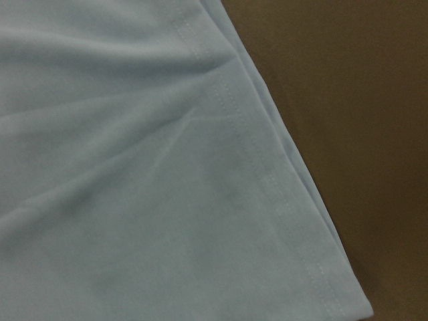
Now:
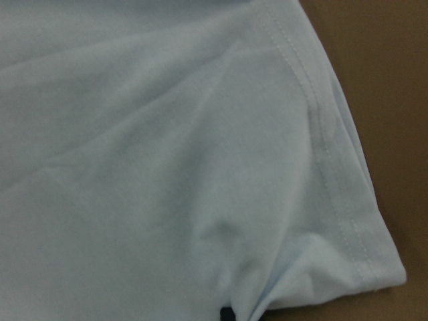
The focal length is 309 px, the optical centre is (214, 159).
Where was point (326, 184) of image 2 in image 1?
[291, 233]
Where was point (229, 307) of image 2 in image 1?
out of view
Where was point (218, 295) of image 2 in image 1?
out of view
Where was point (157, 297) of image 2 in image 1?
out of view
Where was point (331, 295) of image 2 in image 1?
out of view
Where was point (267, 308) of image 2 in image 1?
out of view
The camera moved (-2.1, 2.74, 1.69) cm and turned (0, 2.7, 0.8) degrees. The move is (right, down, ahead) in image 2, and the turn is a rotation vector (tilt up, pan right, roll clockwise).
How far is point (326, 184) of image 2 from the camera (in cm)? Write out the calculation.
Match in image 1: (291, 233)
Lens distortion: small
With the camera's turn undone = (291, 233) rotated by (0, -2.7, -0.8) degrees = (277, 231)
Disparity in x = 277 - 326 = -49 px
Pixels from centre = 277 - 214 = 63 px
Depth = (focal length * move right - pixels from centre * move ahead) / disparity = (309 * (-2.1) - 63 * 1.69) / (-49) = (-648.9 - 106.47) / (-49) = -755.37 / (-49) = 15.4 cm
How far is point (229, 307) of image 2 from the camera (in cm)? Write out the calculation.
Match in image 1: out of view, so can't triangulate
Estimated depth ≈ 15.2 cm
